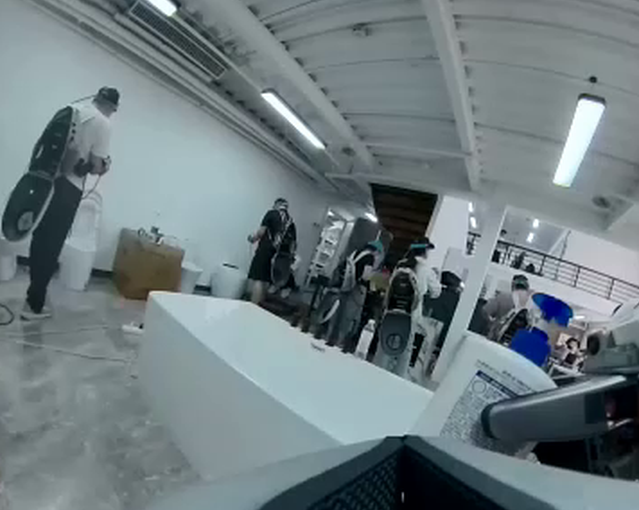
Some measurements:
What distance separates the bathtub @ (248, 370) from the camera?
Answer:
That's 0.909 m.
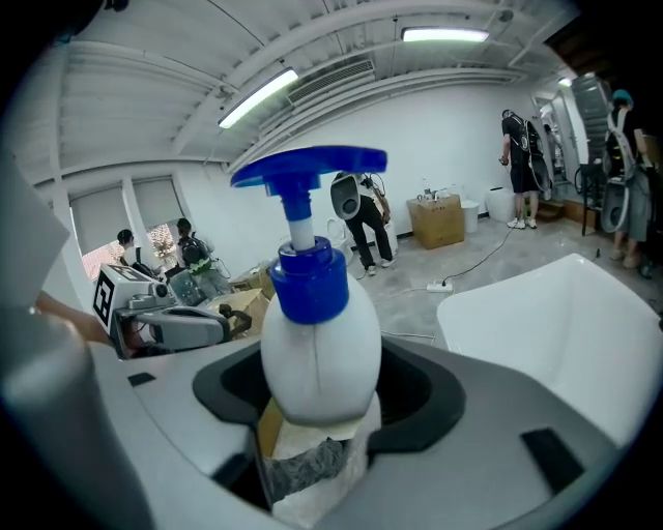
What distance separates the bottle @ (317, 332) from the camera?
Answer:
That's 0.066 m.
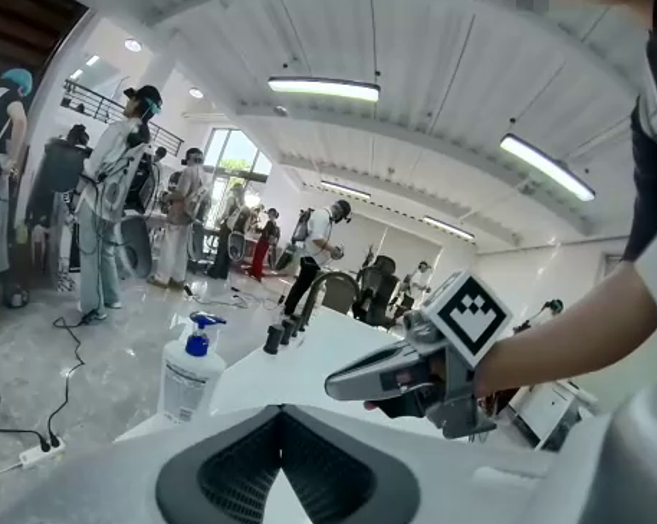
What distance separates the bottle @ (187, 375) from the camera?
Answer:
That's 0.223 m.
